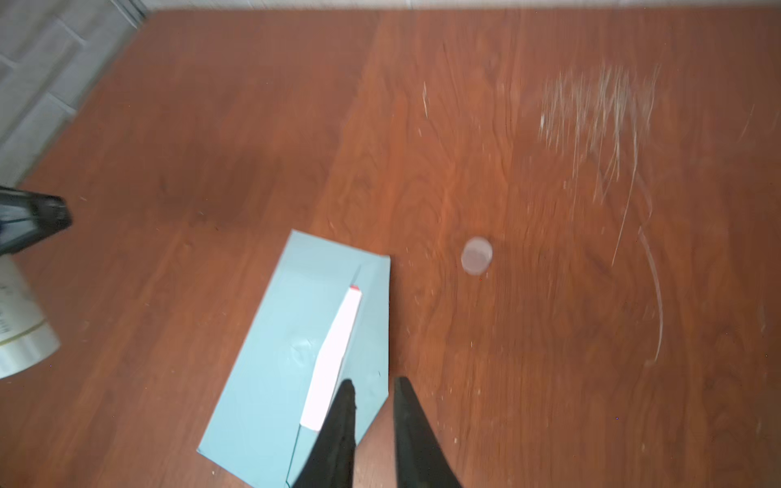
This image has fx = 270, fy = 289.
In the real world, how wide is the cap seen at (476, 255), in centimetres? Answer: Approximately 2.9 centimetres.
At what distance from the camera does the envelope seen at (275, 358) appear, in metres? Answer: 0.276 metres, roughly.
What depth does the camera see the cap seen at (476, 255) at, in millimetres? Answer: Somewhere near 280 millimetres.
